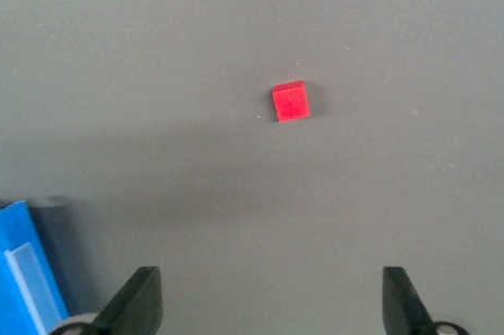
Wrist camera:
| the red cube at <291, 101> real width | 36 mm |
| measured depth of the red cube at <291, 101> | 471 mm |
